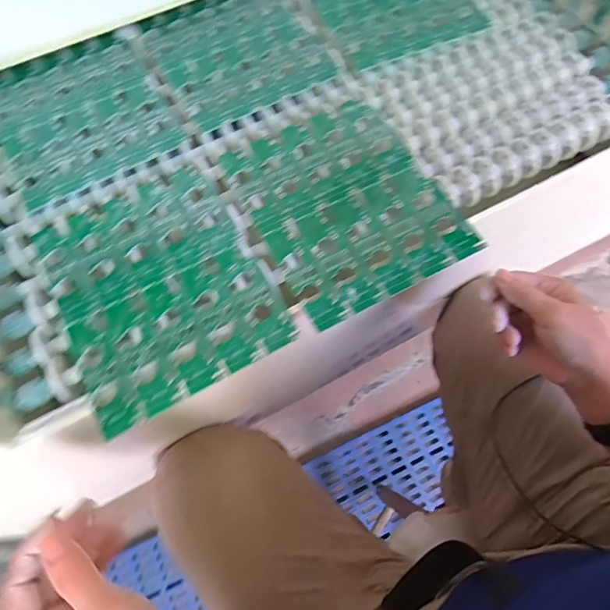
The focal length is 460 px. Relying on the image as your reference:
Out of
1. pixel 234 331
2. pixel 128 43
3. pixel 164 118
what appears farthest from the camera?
pixel 128 43

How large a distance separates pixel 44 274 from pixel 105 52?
0.296 m

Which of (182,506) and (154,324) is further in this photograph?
(182,506)

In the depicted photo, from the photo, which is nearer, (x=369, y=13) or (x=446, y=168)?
(x=446, y=168)

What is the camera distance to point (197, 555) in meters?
0.462

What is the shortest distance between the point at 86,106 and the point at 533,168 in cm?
47.1

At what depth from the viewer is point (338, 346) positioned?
63.4 centimetres

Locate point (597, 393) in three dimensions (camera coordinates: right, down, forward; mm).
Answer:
(239, 72, 373)

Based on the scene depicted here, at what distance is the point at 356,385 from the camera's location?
1.302 meters

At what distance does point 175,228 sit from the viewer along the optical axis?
42.2 cm

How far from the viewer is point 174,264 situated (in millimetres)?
404

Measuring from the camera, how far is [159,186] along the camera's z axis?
43.8cm

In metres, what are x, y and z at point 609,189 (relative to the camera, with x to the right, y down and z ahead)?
(0.509, -0.192, 0.763)

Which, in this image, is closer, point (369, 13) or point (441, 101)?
point (441, 101)

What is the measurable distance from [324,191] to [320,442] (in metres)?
0.960

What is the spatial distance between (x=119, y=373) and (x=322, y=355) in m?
0.321

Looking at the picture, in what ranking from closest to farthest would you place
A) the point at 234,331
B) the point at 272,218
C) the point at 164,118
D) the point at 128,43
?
the point at 234,331 → the point at 272,218 → the point at 164,118 → the point at 128,43

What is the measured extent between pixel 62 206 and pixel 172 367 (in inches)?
8.33

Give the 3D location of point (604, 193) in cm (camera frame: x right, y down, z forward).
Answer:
(51.0, -18.9, 77.8)

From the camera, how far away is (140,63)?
1.718ft

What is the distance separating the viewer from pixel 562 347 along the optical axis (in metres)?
0.370

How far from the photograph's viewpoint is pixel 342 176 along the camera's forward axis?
43.2 centimetres

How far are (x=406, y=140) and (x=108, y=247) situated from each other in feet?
1.016
